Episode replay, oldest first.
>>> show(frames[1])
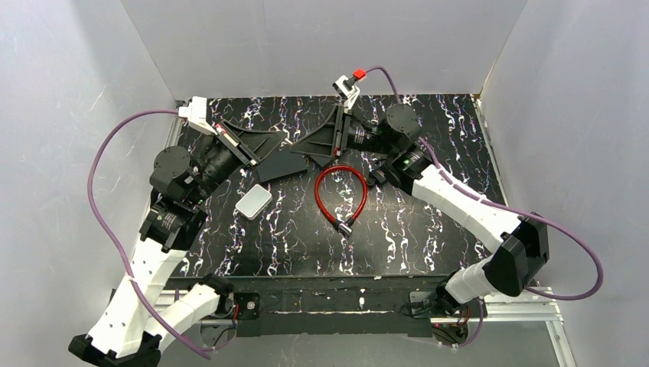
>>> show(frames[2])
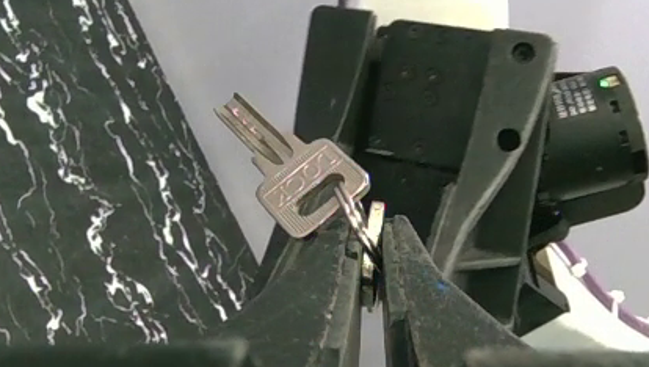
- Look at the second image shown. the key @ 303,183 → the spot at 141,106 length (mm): 784
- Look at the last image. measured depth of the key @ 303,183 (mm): 128
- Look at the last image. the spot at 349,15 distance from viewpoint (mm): 234
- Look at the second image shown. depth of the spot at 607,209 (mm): 329
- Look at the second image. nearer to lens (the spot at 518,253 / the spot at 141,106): spot at 518,253
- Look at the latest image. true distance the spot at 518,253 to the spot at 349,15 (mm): 100
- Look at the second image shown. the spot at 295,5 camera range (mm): 890
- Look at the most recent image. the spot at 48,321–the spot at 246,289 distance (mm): 295
